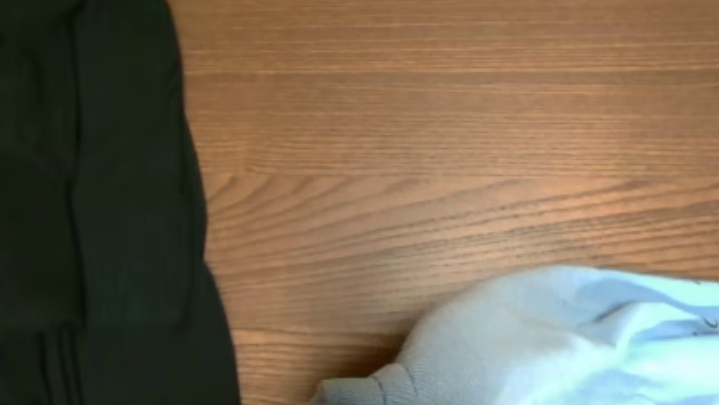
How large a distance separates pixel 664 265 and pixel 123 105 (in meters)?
0.45

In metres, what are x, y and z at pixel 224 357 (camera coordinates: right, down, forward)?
(-0.102, 0.118, 0.440)

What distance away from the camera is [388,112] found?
0.49m

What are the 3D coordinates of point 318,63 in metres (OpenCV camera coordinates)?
(-0.034, -0.116, 0.499)

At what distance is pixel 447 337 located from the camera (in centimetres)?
43.0

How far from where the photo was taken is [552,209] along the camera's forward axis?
463 millimetres

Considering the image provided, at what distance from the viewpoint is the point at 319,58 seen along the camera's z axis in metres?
0.50

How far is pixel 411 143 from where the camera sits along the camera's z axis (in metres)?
0.48

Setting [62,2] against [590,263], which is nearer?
[590,263]

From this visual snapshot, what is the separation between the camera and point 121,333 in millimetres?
438

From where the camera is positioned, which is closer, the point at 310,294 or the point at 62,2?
the point at 310,294

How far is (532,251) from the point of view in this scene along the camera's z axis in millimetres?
456

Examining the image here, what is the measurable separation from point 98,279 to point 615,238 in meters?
0.40

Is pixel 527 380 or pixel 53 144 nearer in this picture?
pixel 527 380

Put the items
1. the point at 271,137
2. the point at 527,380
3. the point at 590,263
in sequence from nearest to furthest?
the point at 527,380 → the point at 590,263 → the point at 271,137

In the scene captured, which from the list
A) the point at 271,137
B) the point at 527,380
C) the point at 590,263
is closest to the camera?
the point at 527,380

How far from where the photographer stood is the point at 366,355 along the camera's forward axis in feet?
1.45

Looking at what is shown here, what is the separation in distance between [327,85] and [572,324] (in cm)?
27.4

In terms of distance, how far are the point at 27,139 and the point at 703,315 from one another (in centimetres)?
54.2

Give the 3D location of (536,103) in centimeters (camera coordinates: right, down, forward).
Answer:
(14.6, -8.1, 48.4)

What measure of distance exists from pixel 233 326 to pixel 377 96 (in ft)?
0.72

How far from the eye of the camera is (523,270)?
0.45m

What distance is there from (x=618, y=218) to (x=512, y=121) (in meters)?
0.12
